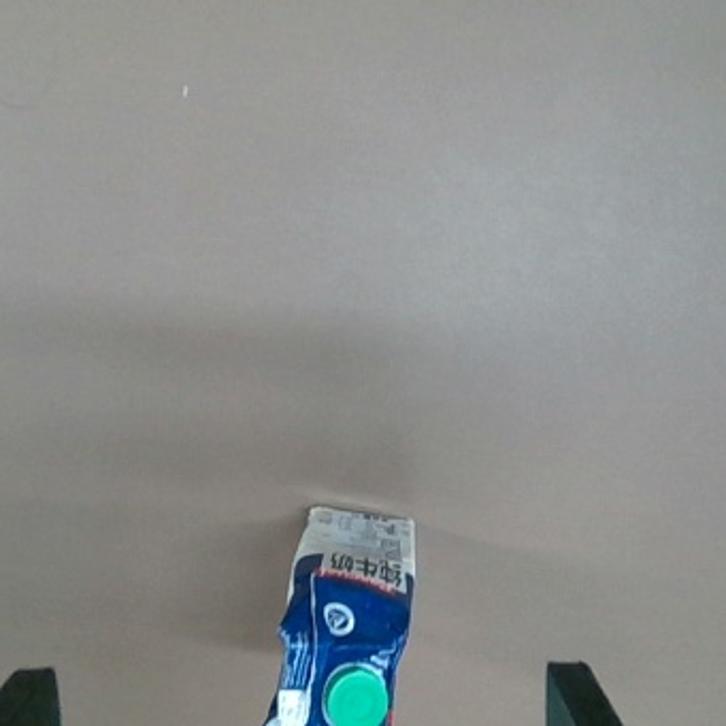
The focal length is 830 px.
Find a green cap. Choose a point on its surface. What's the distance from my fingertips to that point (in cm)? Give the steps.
Where the fingertips would meet: at (304, 678), depth ≈ 16.4 cm
Green cap: at (356, 693), depth ≈ 40.9 cm
Forward = object depth − fingertip depth = 40.9 − 16.4 = 24.5 cm
Right of the fingertips ≈ 1.0 cm
Down from the fingertips ≈ 9.7 cm
Distance = √(forward² + right² + down²) = √(24.5² + 1.0² + 9.7²) = 26.4 cm
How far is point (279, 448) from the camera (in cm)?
59.4
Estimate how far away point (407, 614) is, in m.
0.44
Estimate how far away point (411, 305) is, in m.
0.58
